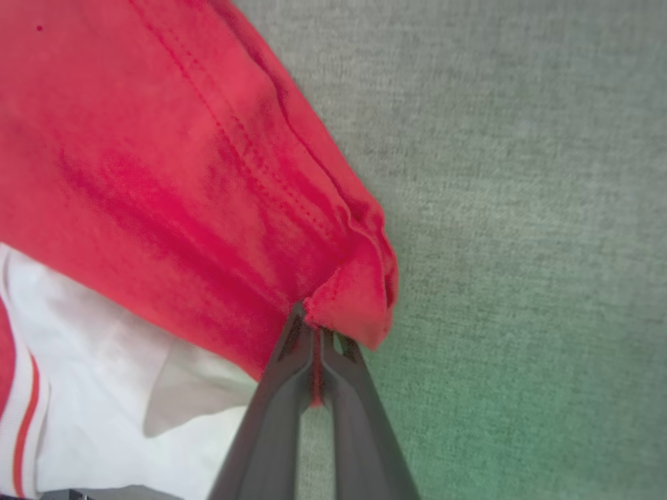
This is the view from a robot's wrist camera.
**Question:** i need the depth for the spot at column 585, row 436
Options: 9.8 centimeters | 20.4 centimeters
**Answer:** 9.8 centimeters

**Question:** Please tell me the depth of the spot at column 567, row 435 as seen from the camera.
Options: 9.9 centimeters | 5.3 centimeters
**Answer:** 9.9 centimeters

**Question:** How far back from the lens is the spot at column 665, row 165?
Options: 9.9 centimeters | 17.2 centimeters
**Answer:** 9.9 centimeters

**Question:** Can you tell how far the spot at column 601, row 330 is from the camera?
Options: 18.2 centimeters | 33.4 centimeters | 10.0 centimeters | 61.2 centimeters
**Answer:** 10.0 centimeters

**Question:** From the viewpoint of this shot, is the spot at column 591, row 398 under 20 centimeters away?
Options: Yes | No
**Answer:** Yes

